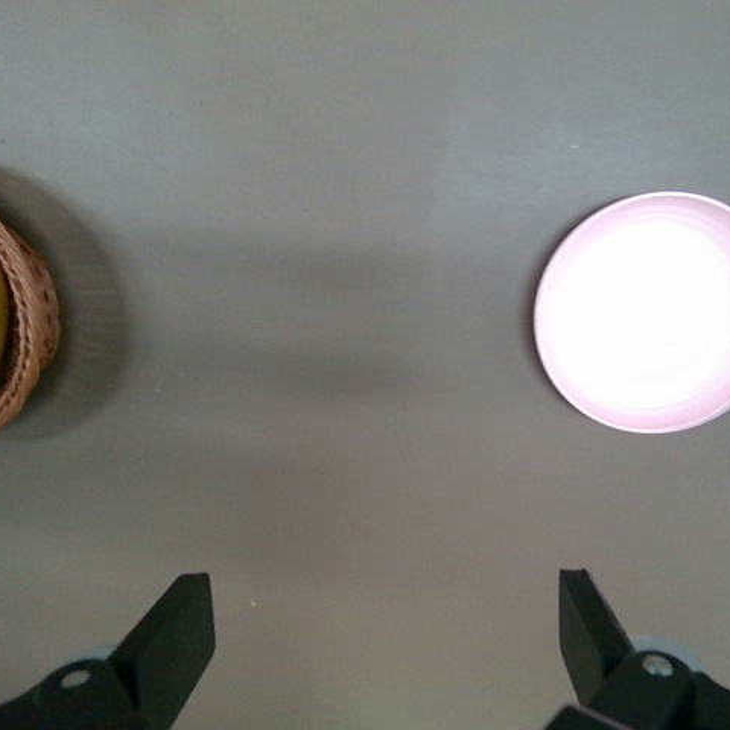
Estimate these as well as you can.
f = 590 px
| the basket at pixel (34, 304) side-to-side offset from the gripper axis | 298 millimetres to the left |
| axial distance tip to the basket | 315 millimetres |
| the pink plate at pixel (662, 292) offset from the fingertips along pointing direction | 328 millimetres |
